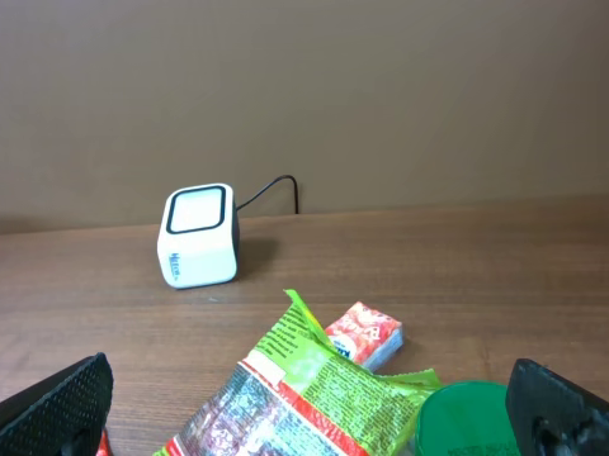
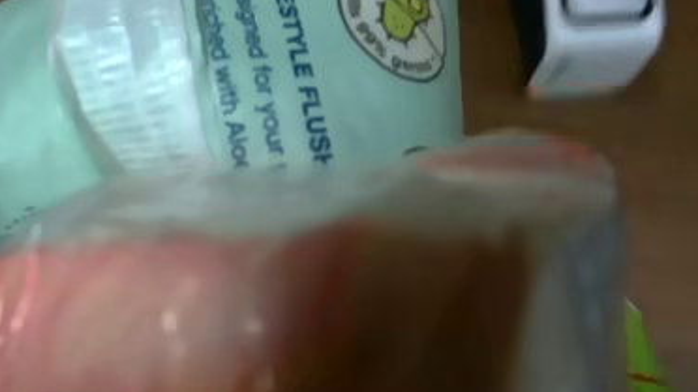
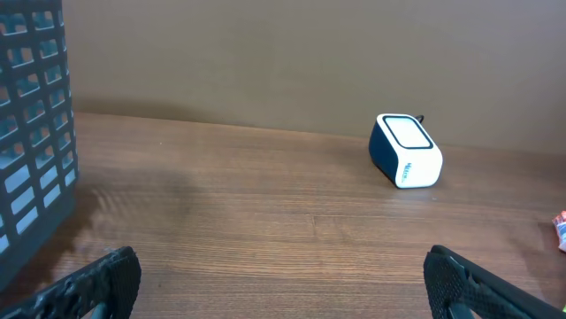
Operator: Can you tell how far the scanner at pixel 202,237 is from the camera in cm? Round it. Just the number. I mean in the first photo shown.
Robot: 48
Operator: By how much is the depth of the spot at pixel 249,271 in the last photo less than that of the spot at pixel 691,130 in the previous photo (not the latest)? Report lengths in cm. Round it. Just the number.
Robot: 20
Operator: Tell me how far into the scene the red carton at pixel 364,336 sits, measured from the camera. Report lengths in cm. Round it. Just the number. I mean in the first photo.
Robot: 34
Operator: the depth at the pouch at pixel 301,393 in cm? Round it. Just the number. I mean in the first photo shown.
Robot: 26
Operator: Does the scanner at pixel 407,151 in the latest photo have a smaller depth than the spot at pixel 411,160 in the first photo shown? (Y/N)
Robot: Y
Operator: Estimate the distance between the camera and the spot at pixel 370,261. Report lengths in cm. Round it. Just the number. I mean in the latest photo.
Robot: 33
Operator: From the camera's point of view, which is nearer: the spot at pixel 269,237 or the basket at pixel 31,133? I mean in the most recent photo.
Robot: basket at pixel 31,133
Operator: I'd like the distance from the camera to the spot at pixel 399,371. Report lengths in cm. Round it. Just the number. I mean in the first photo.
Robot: 33
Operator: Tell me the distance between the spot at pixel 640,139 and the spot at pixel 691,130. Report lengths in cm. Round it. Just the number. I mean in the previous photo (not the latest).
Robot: 4
